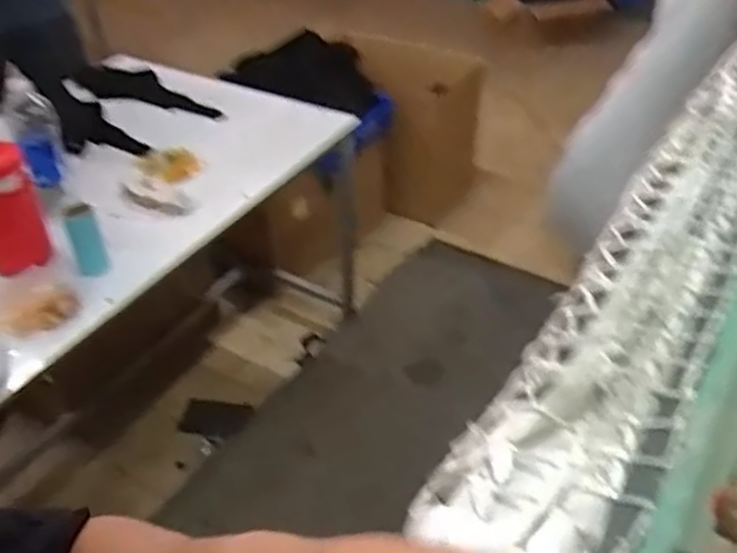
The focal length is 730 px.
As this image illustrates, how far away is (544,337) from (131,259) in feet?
3.059

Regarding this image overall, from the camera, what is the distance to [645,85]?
2448 millimetres

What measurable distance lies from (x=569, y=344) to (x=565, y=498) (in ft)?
0.645

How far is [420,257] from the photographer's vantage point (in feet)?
8.589

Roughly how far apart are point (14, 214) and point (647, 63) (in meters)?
1.930

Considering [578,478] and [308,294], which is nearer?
[578,478]

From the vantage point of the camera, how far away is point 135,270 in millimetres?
1455

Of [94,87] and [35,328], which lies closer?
[35,328]

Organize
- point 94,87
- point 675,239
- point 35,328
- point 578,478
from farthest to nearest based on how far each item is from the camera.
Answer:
point 94,87, point 35,328, point 675,239, point 578,478

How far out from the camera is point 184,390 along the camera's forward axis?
2.387 meters

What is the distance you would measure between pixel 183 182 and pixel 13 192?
1.486 ft

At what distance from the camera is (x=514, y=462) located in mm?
755

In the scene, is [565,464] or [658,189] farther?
[658,189]

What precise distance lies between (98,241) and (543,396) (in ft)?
3.040

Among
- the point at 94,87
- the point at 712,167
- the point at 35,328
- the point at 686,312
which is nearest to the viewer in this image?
the point at 686,312

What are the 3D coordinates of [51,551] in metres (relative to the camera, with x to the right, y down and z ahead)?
(-0.156, 0.135, 0.353)

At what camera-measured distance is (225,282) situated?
2.553 m

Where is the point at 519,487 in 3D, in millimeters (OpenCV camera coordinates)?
(151, 212, 737)

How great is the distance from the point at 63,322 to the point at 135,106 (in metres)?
1.042

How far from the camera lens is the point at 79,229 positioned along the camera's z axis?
4.494 ft

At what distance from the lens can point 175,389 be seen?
95.17 inches

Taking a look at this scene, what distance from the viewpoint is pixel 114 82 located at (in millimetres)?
2240

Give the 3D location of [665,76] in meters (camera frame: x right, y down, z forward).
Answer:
(0.960, -0.648, 2.406)
